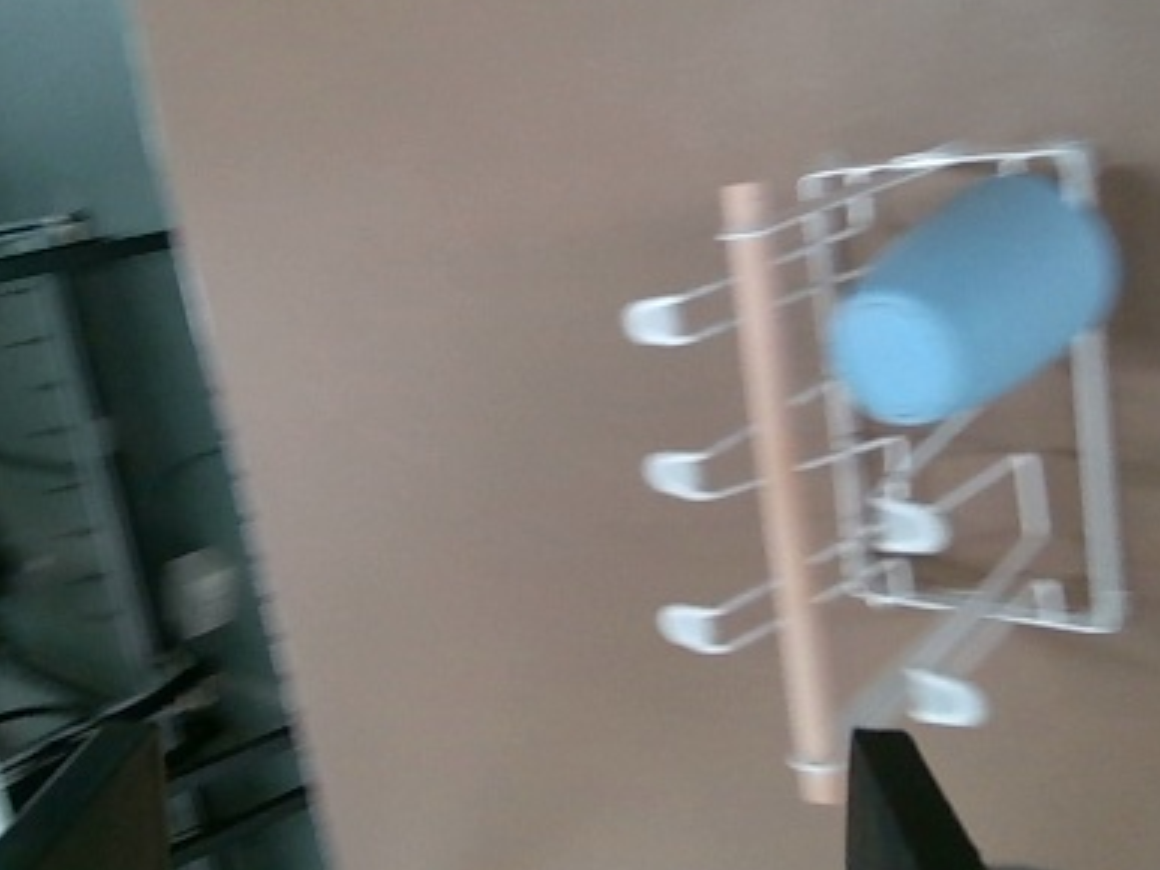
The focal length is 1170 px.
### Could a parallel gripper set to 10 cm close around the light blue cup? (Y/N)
Y.

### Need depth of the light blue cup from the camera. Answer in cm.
Approximately 41.0 cm.

